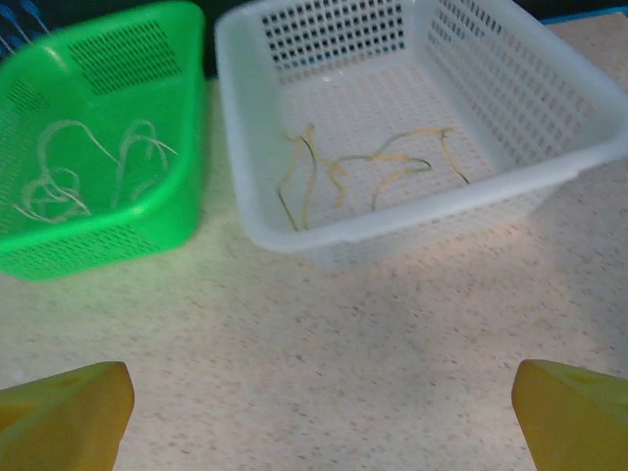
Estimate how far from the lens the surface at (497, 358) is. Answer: 26.9 cm.
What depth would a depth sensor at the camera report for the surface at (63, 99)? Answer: 52.8 cm.
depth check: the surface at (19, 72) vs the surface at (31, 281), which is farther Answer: The surface at (19, 72).
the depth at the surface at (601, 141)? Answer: 24.3 cm.
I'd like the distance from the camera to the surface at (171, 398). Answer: 29.5 cm.
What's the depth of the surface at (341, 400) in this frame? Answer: 27.2 cm.
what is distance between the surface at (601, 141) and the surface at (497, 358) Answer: 15.8 cm.
